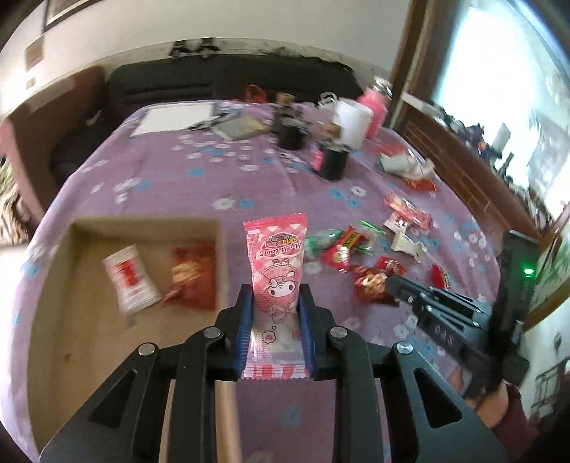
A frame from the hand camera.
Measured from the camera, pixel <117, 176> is 29.6 cm away.
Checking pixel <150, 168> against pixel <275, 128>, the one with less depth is pixel <150, 168>.
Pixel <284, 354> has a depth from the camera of 9.9 cm.
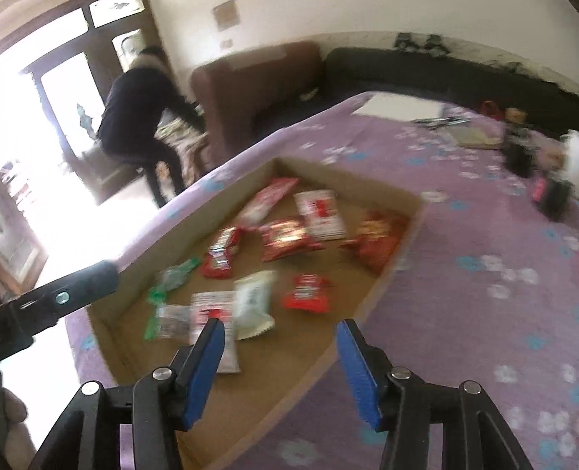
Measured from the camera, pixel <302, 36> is 155.9 cm away.
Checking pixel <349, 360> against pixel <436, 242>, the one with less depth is pixel <349, 360>.
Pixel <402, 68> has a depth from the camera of 115.6 cm.
